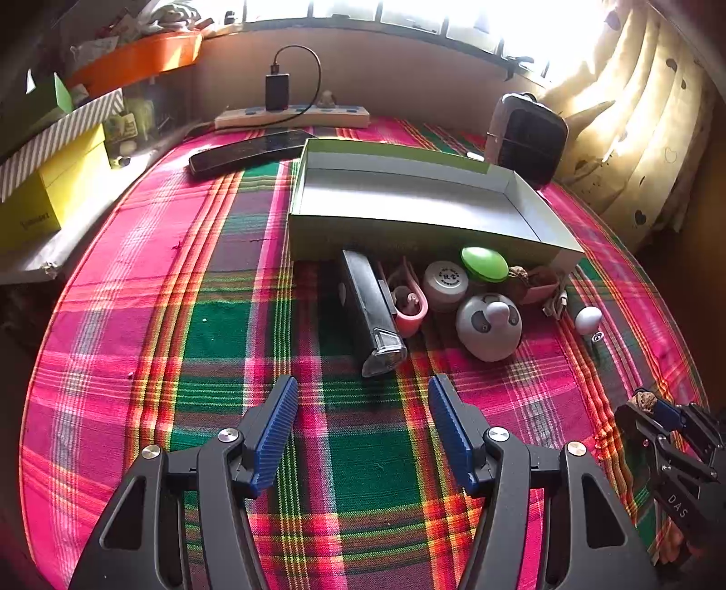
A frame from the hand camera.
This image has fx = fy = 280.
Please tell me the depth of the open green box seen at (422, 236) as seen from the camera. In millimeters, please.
165 millimeters.
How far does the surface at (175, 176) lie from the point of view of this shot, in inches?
9 inches.
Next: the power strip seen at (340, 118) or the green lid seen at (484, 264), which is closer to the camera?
The green lid.
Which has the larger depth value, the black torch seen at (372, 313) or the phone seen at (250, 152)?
The phone.
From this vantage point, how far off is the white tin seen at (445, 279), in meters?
0.15 meters.
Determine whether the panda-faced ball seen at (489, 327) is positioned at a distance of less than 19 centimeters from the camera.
Yes.
